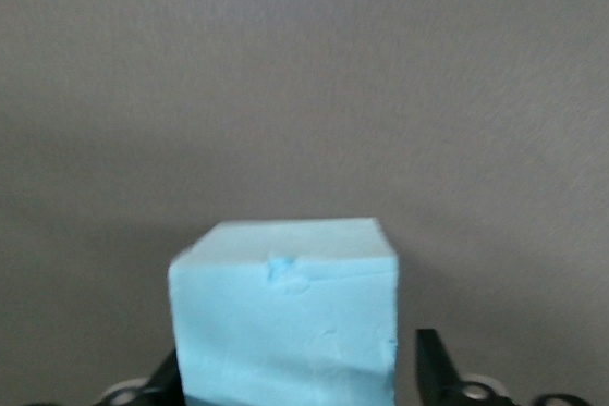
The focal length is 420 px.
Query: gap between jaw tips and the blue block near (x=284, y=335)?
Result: About 2.1 inches
